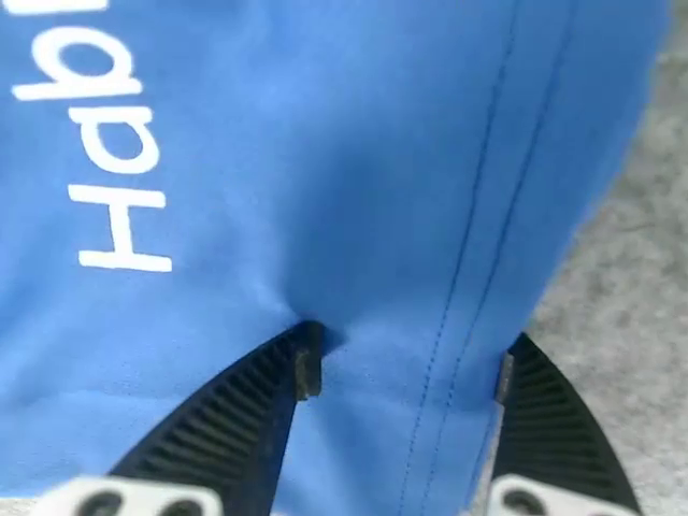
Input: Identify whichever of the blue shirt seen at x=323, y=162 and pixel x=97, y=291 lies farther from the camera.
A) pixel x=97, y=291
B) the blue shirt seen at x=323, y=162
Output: A
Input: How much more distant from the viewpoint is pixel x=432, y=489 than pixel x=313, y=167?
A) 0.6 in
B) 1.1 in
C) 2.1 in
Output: C
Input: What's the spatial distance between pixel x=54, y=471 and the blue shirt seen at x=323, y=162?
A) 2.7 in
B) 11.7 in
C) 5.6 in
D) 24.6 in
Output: C
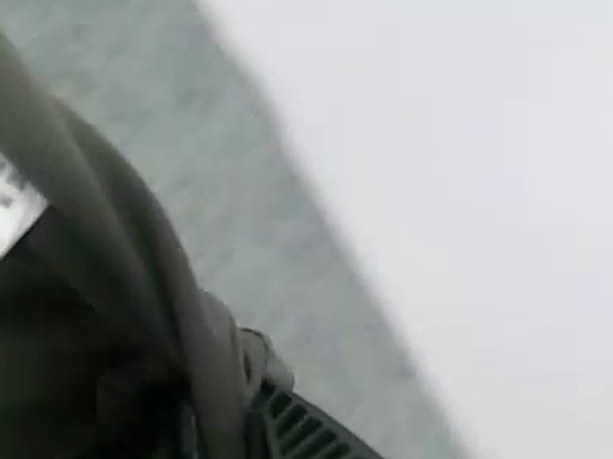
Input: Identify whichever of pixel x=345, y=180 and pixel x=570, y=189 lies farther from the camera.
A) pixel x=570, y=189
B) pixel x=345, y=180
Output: B
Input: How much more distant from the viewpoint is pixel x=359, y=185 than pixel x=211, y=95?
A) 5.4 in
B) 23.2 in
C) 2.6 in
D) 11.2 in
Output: C
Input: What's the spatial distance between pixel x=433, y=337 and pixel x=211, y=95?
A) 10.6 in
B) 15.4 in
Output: A
